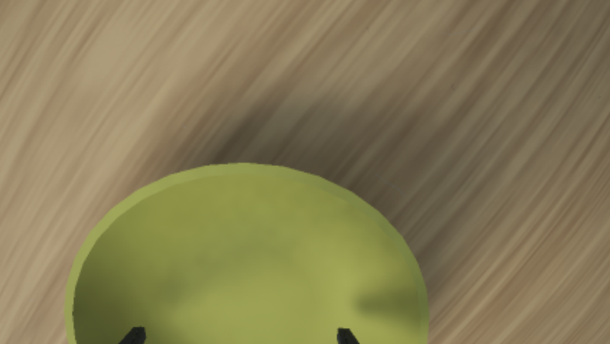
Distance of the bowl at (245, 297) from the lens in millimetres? 158 mm
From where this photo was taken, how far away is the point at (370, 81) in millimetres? 149 mm
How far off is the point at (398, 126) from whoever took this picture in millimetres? 153 mm
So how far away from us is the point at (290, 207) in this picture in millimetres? 143 mm
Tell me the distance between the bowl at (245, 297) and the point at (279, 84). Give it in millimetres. 76 mm
